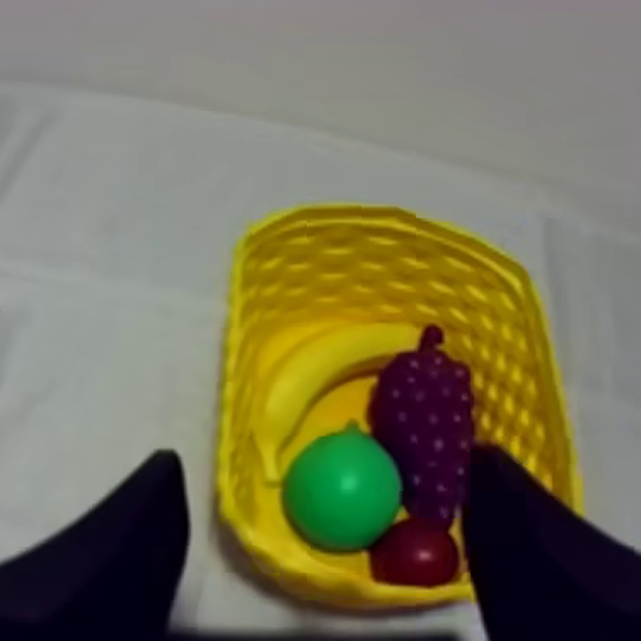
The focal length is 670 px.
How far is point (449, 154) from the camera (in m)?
0.572
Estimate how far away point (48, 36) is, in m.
0.495
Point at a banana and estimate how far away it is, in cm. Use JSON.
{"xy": [307, 375], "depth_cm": 38.4}
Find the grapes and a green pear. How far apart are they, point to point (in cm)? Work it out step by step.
Grapes: pixel (423, 418), depth ≈ 36.9 cm
Green pear: pixel (341, 488), depth ≈ 32.3 cm
Difference in the image plane ≈ 5.3 cm
Depth difference = 36.9 - 32.3 = 4.6 cm
Total distance = sqrt(difference in the image plane^2 + depth difference^2) = sqrt(5.3^2 + 4.6^2) = 7.0 cm
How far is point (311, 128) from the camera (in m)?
0.559
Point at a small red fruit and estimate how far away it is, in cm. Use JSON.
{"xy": [413, 551], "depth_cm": 31.3}
